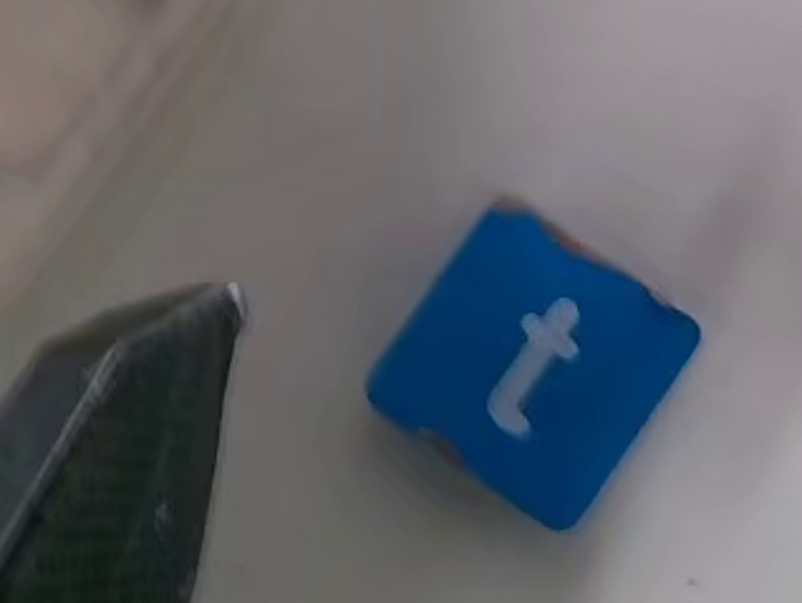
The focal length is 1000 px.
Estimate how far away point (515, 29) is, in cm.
13.6
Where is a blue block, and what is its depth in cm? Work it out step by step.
Position in the image: (538, 357)
Edge pixels: (429, 293), (637, 435)
Size in pixels = sqrt((637 - 429)^2 + (435 - 293)^2) = 252 px
Actual size: about 3.1 cm
Distance = focal length * actual size / size in pixels = 1000 * 3.1 / 252 = 12.3 cm
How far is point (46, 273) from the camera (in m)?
0.13
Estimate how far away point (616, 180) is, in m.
0.14
